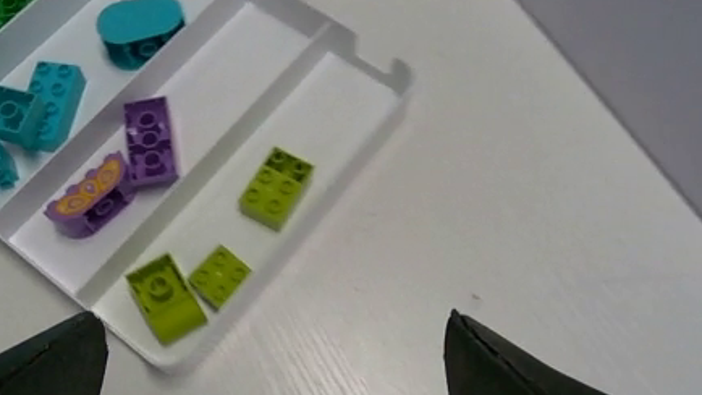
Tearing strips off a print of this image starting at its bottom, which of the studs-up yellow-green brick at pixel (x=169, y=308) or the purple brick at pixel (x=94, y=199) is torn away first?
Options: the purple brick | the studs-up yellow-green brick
the studs-up yellow-green brick
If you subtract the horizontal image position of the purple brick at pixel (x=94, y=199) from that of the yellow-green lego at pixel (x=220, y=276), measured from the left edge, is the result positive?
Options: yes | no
yes
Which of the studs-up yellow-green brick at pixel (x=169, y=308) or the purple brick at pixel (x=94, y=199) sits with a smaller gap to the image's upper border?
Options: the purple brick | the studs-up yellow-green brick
the purple brick
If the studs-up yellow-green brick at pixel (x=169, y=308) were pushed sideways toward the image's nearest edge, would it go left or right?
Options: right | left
left
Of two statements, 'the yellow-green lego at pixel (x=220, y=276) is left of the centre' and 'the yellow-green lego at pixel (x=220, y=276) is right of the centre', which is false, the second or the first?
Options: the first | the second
the second
